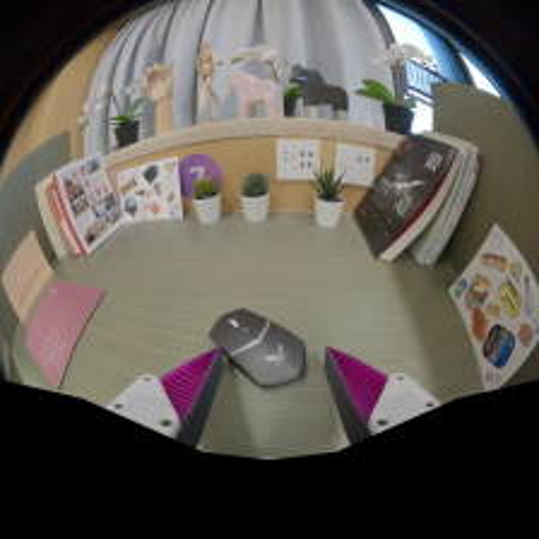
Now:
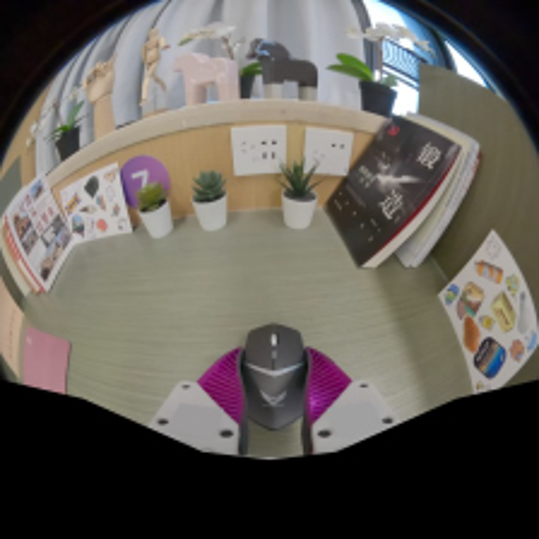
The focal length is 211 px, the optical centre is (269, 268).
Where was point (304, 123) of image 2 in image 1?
[335, 140]
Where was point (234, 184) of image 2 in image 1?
[276, 186]
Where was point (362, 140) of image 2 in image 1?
[384, 156]
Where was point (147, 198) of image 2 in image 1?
[202, 188]
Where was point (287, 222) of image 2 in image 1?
[318, 221]
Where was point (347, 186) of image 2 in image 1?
[371, 195]
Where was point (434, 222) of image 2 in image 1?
[442, 221]
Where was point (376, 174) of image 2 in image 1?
[393, 183]
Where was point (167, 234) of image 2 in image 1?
[214, 221]
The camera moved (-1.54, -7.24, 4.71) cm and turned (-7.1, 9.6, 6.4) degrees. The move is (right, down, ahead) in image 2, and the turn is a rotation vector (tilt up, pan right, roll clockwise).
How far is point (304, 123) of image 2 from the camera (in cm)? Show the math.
In image 1: (335, 140)
Lens distortion: too large to triangulate
Depth by eye ≈ 28.4 cm
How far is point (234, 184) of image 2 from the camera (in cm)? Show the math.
In image 1: (276, 186)
Lens distortion: too large to triangulate
Depth by eye ≈ 35.5 cm
